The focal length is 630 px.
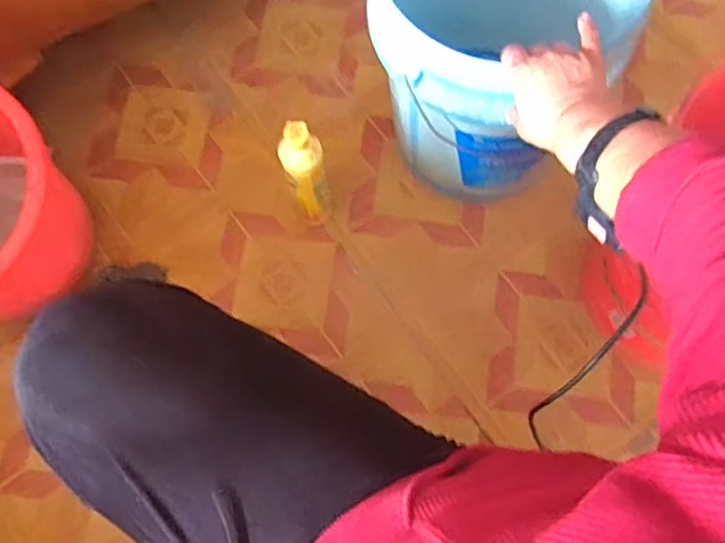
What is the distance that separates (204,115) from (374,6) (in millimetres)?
464

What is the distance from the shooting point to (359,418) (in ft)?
1.682

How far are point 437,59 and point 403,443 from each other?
411mm

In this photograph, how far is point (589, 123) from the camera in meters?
0.510

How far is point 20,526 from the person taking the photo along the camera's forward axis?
35.63 inches

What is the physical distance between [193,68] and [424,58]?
55.8 centimetres

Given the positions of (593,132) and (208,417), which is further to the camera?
(593,132)

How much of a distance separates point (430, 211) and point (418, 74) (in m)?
0.326

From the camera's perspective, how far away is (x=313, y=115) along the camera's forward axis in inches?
43.20

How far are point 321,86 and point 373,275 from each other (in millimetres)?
363

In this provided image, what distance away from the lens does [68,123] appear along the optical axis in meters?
1.074

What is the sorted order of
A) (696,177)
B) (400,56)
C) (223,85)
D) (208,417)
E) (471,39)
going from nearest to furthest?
(696,177), (208,417), (400,56), (471,39), (223,85)

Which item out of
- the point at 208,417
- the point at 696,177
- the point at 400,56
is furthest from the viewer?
the point at 400,56

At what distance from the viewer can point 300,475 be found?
1.519 feet

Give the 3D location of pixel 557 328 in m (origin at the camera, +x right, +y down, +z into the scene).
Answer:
(0.296, 0.086, 0.941)

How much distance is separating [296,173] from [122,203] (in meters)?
0.378

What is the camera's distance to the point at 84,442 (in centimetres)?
43.9

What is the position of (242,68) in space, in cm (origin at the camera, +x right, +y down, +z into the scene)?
(-20.7, -35.6, 111.7)

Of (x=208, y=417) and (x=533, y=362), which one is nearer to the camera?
(x=208, y=417)

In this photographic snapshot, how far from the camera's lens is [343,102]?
110.8 cm

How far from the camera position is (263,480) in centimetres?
45.7

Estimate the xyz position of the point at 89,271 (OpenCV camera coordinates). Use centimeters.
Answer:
(-40.4, 0.0, 96.2)
